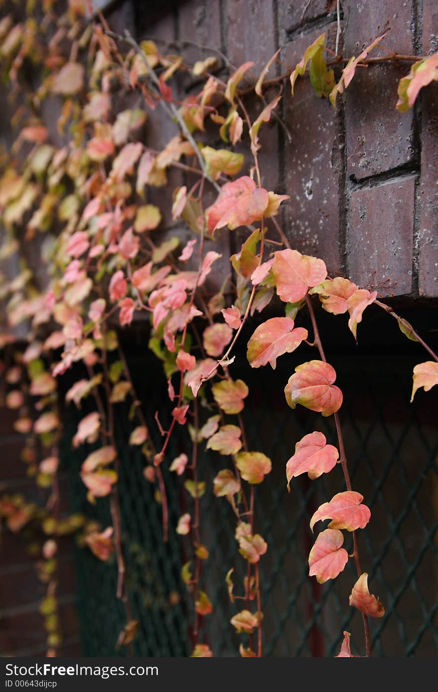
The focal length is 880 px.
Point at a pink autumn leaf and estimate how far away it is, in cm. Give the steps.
Location: (343, 512)
Endpoints: (312, 516), (369, 509)
Size in pixels = sqrt((369 - 312)^2 + (516 - 509)^2) = 57 px
Real size: about 3.8 cm
Depth = focal length * real size / size in pixels = 880 * 3.8 / 57 = 58.7 cm
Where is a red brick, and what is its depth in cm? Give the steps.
Location: (313, 165)
Endpoints: (304, 36), (329, 271)
Size in pixels = sqrt((329 - 304)^2 + (271 - 36)^2) = 236 px
Real size: about 17.9 cm
Depth = focal length * real size / size in pixels = 880 * 17.9 / 236 = 66.7 cm
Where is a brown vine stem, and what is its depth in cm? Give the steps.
Location: (345, 466)
Endpoints: (308, 297), (370, 654)
Size in pixels = sqrt((370 - 308)^2 + (654 - 297)^2) = 362 px
Real size: about 24.5 cm
Depth = focal length * real size / size in pixels = 880 * 24.5 / 362 = 59.6 cm
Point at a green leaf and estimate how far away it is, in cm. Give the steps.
Location: (321, 74)
Endpoints: (317, 51), (326, 97)
Size in pixels = sqrt((326 - 317)^2 + (97 - 51)^2) = 47 px
Real size: about 3.4 cm
Depth = focal length * real size / size in pixels = 880 * 3.4 / 47 = 63.7 cm
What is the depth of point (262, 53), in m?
0.71
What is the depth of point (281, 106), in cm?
69.9
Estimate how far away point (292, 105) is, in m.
0.69
